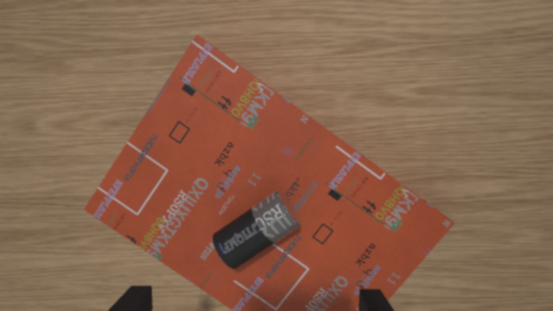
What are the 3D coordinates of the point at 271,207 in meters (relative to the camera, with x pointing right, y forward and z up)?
(-0.003, 0.202, -0.031)

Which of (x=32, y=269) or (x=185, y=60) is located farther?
(x=32, y=269)

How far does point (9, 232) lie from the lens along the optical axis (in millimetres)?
269

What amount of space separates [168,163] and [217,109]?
48 mm

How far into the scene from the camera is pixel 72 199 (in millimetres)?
262

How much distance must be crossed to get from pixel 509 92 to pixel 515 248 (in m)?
0.12

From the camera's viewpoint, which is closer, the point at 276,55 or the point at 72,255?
the point at 276,55

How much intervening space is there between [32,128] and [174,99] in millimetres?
122

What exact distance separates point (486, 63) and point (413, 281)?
165 mm

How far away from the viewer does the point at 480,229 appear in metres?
0.25

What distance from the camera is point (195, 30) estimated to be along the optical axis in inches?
9.41

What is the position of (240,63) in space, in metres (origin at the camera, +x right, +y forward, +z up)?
(-0.025, 0.241, 0.064)

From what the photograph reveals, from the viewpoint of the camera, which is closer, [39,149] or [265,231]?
[265,231]

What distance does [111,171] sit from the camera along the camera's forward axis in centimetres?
22.7

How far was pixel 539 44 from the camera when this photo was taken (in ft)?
0.76

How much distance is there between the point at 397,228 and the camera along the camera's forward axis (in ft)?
0.74

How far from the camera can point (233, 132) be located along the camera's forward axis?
21.9cm
